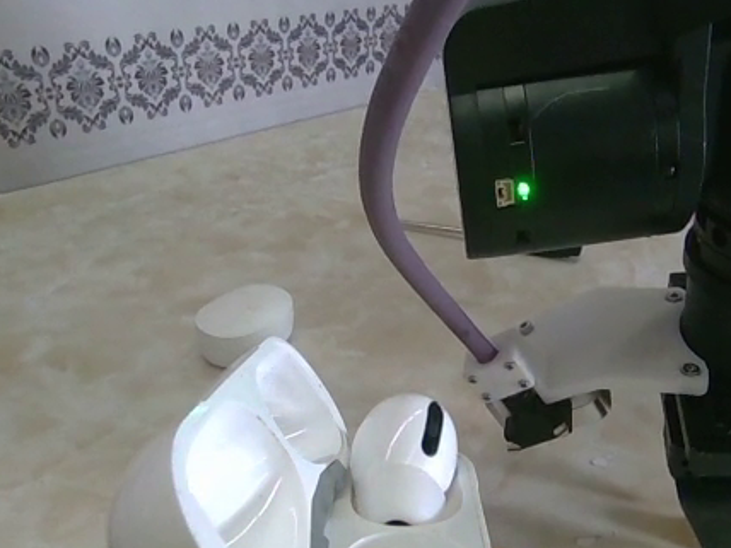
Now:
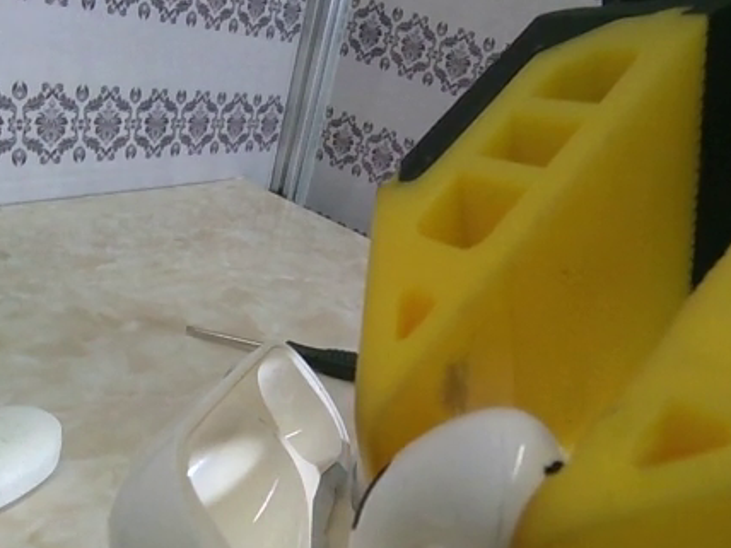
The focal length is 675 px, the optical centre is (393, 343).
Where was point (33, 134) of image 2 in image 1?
[248, 69]
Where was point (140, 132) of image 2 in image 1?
[338, 54]
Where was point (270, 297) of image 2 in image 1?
hidden
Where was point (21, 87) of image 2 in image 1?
[234, 28]
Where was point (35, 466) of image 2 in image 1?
[275, 328]
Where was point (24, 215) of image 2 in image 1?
[248, 144]
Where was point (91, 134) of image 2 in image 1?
[295, 62]
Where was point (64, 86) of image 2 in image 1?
[270, 19]
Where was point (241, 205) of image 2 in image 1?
[436, 112]
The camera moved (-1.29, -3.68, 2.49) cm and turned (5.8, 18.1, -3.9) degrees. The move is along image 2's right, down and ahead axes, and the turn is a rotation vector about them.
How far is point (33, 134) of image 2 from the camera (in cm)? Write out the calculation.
Match in image 1: (248, 69)
Lens distortion: small
Without the rotation = (248, 69) rotated by (-5.8, -18.1, 3.9) degrees = (31, 101)
Shift in y = 101 - 134 = -33 px
Pixels from centre = 101 - 343 = -242 px
Depth = (focal length * move down - pixels from centre * move ahead) / shift = (675 * (-3.68) - (-242) * 2.49) / (-33) = (-2484 - (-602.58)) / (-33) = -1881.42 / (-33) = 57.0 cm
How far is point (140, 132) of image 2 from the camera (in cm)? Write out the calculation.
Match in image 1: (338, 54)
Lens distortion: small
Without the rotation = (338, 54) rotated by (-5.8, -18.1, 3.9) degrees = (136, 104)
Shift in y = 104 - 132 = -28 px
Pixels from centre = 104 - 343 = -239 px
Depth = (focal length * move down - pixels from centre * move ahead) / shift = (675 * (-3.68) - (-239) * 2.49) / (-28) = (-2484 - (-595.11)) / (-28) = -1888.89 / (-28) = 67.5 cm
